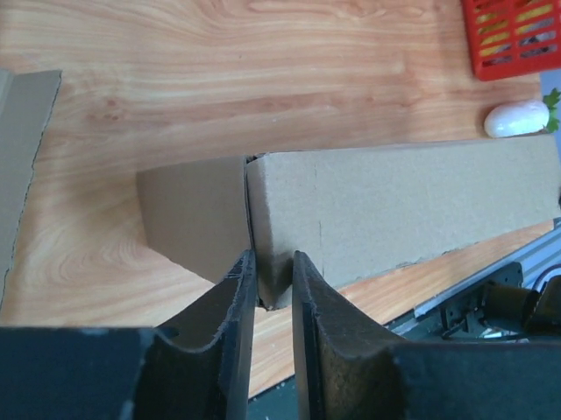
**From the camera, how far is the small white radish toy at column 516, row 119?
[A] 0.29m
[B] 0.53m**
B

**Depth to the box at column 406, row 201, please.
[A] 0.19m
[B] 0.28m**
A

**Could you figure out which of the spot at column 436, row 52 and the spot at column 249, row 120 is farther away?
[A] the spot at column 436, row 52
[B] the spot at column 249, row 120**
A

